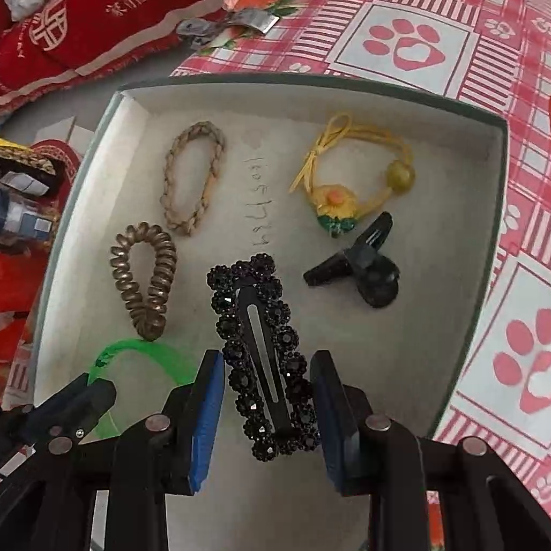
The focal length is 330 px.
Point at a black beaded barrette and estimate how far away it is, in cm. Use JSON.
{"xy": [240, 286], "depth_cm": 12.3}
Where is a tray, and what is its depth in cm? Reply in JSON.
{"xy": [267, 535], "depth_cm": 13.3}
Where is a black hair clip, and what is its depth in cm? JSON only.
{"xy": [377, 274], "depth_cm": 12.0}
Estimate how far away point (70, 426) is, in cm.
13.0
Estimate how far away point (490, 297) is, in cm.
11.6
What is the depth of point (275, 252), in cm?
14.8
